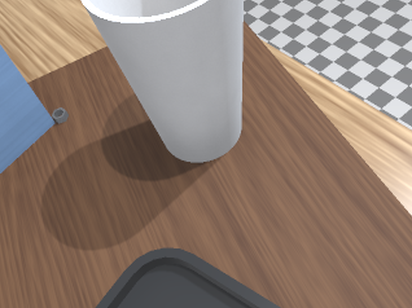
(1) Can you measure the cup seen at x=183, y=43 to the nut seen at x=61, y=113 (millimetres)?
Solution: 158
(2) Depth comparison between the spot at x=387, y=223 and the cup seen at x=183, y=43: which is farther?
Solution: spot at x=387, y=223
(3) i need the depth for the nut seen at x=61, y=113
(in millimetres)
Solution: 307
(4) Say the depth of the spot at x=22, y=169. (in millimetres)
Solution: 284
(5) Depth to the spot at x=148, y=28, please. (in millimetres)
Solution: 173
(6) Looking at this photo, what's the depth of the spot at x=213, y=224 (millimetres)?
Solution: 236
(7) Under 100 mm from the camera, the spot at x=256, y=54? (yes/no)
Solution: No.
